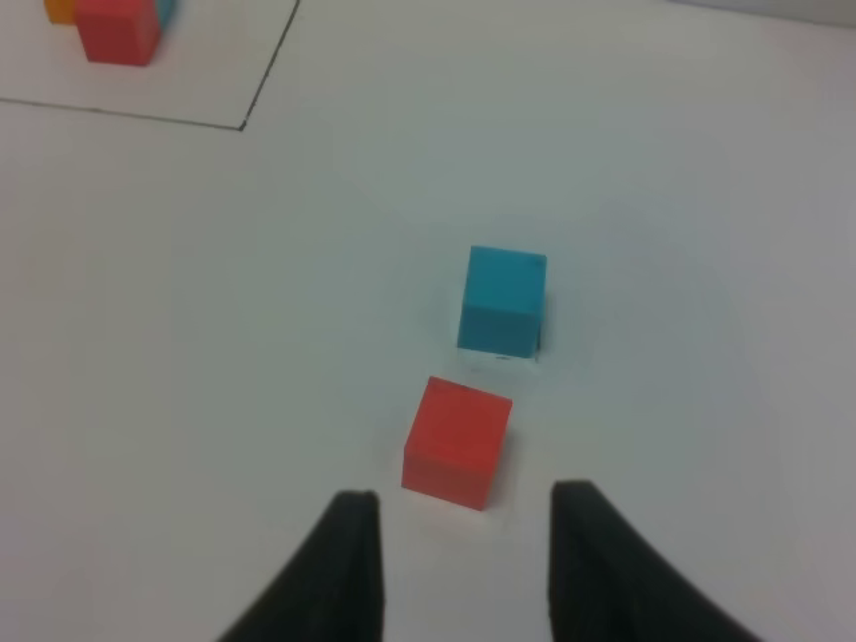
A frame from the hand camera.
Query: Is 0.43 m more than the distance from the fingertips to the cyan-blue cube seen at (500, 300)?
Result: yes
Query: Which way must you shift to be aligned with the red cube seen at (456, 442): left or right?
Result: right
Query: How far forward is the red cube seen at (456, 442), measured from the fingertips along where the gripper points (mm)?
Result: 214 mm
